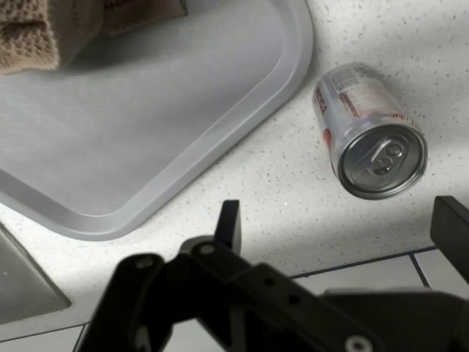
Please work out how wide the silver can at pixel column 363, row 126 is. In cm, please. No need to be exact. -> 5
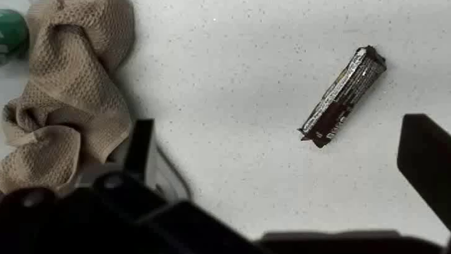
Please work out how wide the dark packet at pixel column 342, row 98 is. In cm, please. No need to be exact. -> 3
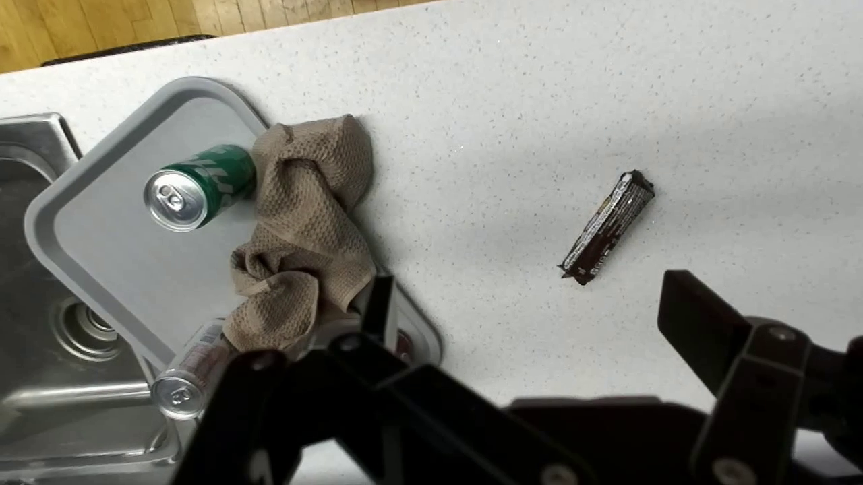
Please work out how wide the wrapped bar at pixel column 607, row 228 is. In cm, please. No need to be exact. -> 3
